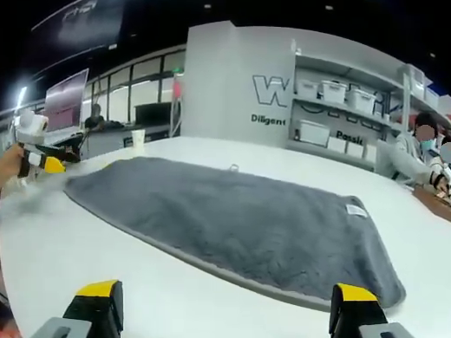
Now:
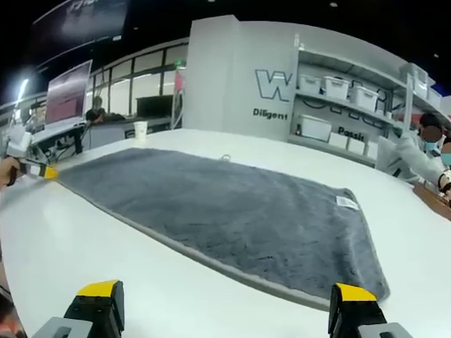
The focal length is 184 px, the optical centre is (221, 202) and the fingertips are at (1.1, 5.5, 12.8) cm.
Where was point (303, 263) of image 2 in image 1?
[320, 271]
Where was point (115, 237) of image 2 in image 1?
[118, 244]
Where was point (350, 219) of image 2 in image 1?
[363, 227]
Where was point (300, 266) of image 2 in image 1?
[317, 274]
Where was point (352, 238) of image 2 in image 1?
[368, 246]
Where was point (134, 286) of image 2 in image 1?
[137, 293]
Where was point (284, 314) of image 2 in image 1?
[290, 319]
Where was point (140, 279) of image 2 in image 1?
[143, 285]
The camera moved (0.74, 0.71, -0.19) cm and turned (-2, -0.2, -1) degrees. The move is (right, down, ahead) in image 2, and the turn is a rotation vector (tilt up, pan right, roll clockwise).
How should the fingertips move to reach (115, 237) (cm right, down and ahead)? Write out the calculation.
Same point in image 1: (118, 244)
Lens distortion: too large to triangulate
Depth ≈ 20.3 cm
Right of the camera ≈ -13.4 cm
Down from the camera ≈ 4.5 cm
From the fingertips = (right, down, depth) − fingertips = (-13.4, 4.5, 20.3) − (1.1, 5.5, 12.8) = (-14.5, -1.0, 7.5) cm
Would closing now pinch that exact spot? no
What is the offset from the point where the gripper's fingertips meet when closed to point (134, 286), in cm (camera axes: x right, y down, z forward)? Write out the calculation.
Same point in image 1: (137, 293)
Lens distortion: too large to triangulate
Depth ≈ 14.6 cm
Right of the camera ≈ -8.1 cm
Down from the camera ≈ 8.0 cm
From the fingertips = (right, down, depth) − fingertips = (-8.1, 8.0, 14.6) − (1.1, 5.5, 12.8) = (-9.2, 2.5, 1.8) cm
Would closing now pinch that exact spot? no
